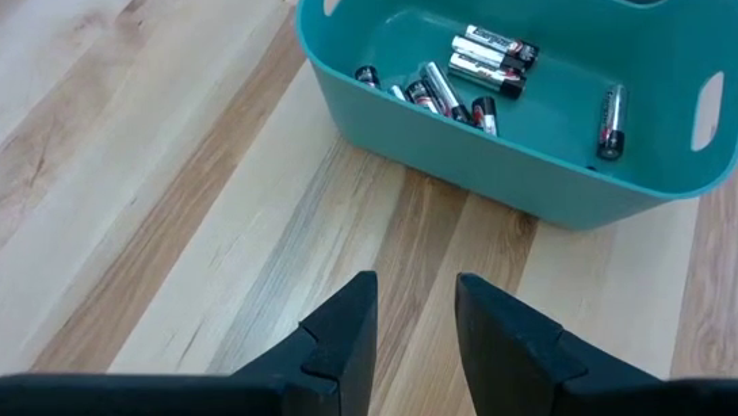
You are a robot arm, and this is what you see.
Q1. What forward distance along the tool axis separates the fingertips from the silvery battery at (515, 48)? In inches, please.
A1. approximately 8.0 in

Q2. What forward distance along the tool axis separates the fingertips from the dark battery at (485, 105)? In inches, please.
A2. approximately 6.9 in

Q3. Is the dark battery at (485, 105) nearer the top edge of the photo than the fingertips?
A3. yes

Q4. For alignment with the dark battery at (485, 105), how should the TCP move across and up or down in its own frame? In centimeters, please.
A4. 5.3 cm to the right / 3.1 cm up

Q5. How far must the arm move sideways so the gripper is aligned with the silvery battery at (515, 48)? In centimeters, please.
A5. 7.6 cm to the right

